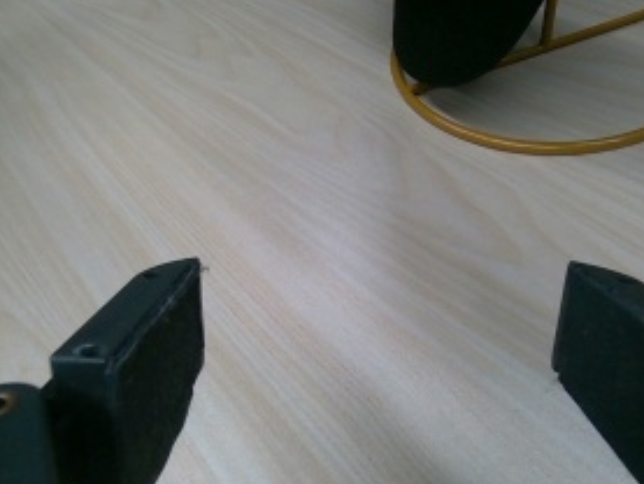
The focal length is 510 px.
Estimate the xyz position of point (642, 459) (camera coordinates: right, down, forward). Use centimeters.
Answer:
(4.8, 3.3, 7.4)

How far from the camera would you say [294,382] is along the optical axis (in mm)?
175

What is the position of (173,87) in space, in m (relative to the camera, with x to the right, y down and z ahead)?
(-0.088, -0.092, 0.302)

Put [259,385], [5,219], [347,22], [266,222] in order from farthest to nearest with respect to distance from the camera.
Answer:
[347,22], [5,219], [266,222], [259,385]

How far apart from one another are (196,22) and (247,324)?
9.60 inches

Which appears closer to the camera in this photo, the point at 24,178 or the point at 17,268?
the point at 17,268

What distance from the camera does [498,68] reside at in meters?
0.261

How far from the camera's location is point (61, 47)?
14.13 inches

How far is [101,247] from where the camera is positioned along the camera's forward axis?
0.760 ft

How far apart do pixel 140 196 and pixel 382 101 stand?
0.130m

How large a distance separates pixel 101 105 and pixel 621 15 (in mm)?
299

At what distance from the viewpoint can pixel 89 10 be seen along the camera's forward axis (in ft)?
1.271

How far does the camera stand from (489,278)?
18.7 cm

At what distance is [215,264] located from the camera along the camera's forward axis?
21.4 cm

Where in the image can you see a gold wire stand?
(582, 101)

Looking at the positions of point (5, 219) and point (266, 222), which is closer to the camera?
point (266, 222)

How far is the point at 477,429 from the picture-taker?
155mm

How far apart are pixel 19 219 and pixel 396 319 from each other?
0.196 metres
